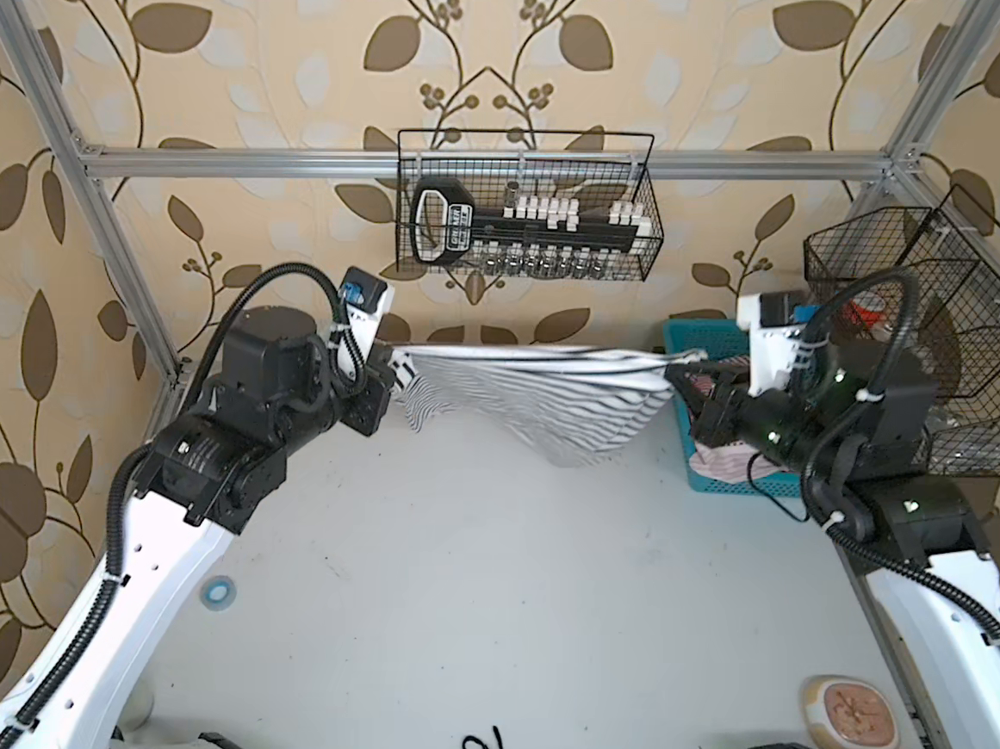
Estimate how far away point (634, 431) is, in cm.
79.9
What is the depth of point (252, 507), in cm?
45.7
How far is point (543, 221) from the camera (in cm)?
83.9
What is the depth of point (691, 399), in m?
0.642
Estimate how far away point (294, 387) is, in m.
0.480
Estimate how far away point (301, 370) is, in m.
0.477
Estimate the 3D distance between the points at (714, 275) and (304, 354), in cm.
89.2
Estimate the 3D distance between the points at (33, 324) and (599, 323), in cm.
91.3
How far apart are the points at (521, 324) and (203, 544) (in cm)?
87.7
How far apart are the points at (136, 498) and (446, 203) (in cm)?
56.3
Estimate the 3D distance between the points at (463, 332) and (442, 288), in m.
0.114
